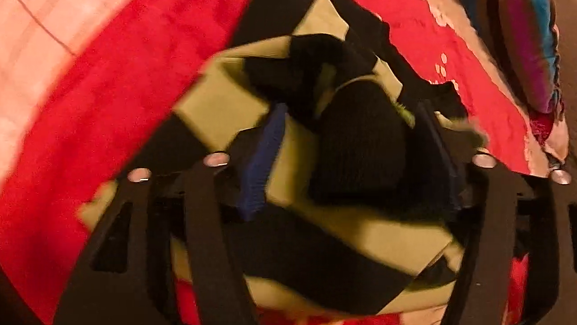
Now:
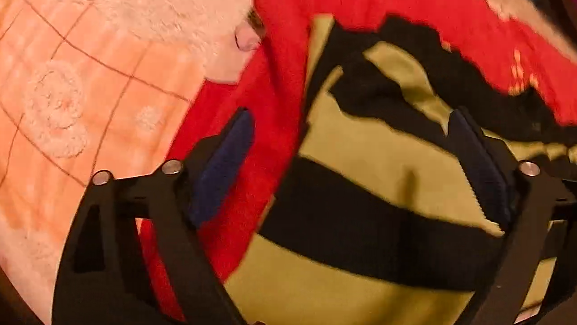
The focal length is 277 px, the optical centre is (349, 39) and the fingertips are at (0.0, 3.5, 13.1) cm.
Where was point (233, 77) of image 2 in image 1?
out of view
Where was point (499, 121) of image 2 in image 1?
[414, 99]
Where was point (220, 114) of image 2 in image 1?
out of view
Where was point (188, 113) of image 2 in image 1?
out of view
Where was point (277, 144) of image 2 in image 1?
[211, 31]
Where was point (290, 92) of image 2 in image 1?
out of view
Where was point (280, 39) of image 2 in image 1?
out of view
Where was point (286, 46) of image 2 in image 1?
out of view
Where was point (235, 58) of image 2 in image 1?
out of view
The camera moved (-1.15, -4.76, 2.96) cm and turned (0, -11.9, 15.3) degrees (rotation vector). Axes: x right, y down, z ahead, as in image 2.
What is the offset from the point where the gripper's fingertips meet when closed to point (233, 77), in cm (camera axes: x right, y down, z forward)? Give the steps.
Match in image 1: out of view, so can't triangulate
Depth ≈ 16.6 cm
Right of the camera ≈ -7.5 cm
Down from the camera ≈ 2.4 cm
From the fingertips = (right, down, depth) - fingertips = (-7.5, 2.4, 16.6) - (0.0, 3.5, 13.1) = (-7.5, -1.1, 3.5) cm
Between the fingers? no
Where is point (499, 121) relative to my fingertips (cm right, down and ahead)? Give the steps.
Match in image 1: (414, 99)
Lens distortion: too large to triangulate
Depth ≈ 21.4 cm
Right of the camera ≈ 13.3 cm
Down from the camera ≈ 7.3 cm
From the fingertips = (right, down, depth) - fingertips = (13.3, 7.3, 21.4) - (0.0, 3.5, 13.1) = (13.3, 3.8, 8.3) cm
Between the fingers? no
